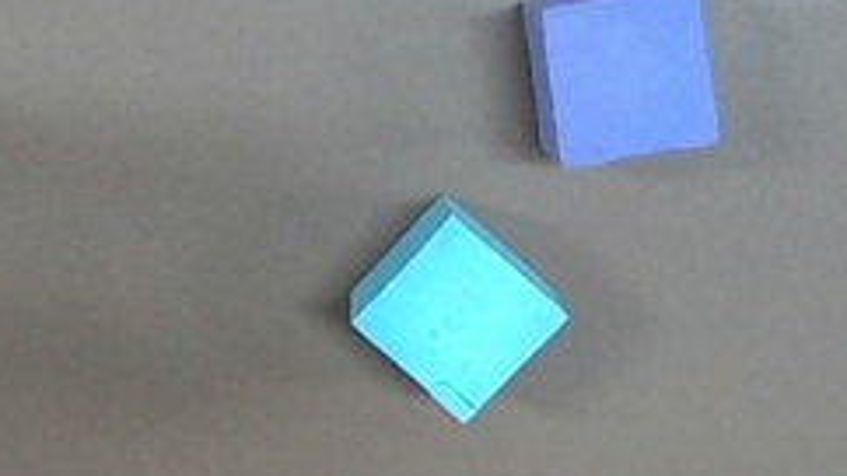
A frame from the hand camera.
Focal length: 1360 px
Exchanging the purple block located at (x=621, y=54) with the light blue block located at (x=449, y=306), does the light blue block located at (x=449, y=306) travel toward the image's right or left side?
right
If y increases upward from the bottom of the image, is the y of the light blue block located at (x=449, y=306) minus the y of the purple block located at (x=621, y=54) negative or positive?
negative
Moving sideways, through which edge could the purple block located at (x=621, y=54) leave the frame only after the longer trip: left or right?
left
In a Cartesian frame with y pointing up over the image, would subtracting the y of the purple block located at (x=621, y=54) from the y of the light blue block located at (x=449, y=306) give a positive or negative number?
negative
